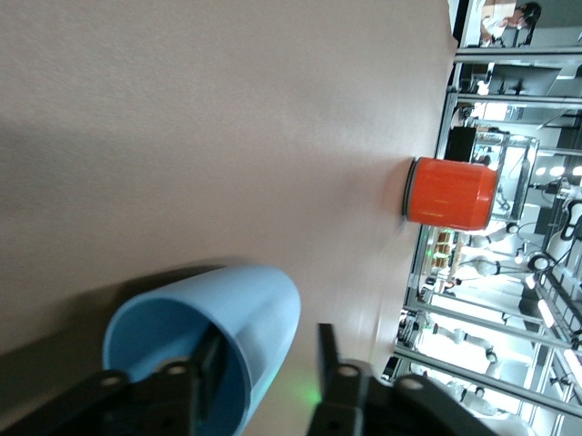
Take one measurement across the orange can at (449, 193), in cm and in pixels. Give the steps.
Actual size ≈ 16.9 cm
Edge pixels: (444, 226), (455, 161)
Size in pixels = √((455 − 444)² + (226 − 161)²) = 66 px
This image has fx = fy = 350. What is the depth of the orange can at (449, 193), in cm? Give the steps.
Distance = focal length × actual size ÷ size in pixels = 350 × 16.9 ÷ 66 = 89.6 cm
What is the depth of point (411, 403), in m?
0.10
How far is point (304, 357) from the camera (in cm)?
44.7
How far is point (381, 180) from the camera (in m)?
0.64
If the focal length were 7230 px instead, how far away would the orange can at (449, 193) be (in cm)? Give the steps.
Distance = focal length × actual size ÷ size in pixels = 7230 × 16.9 ÷ 66 = 1851.3 cm
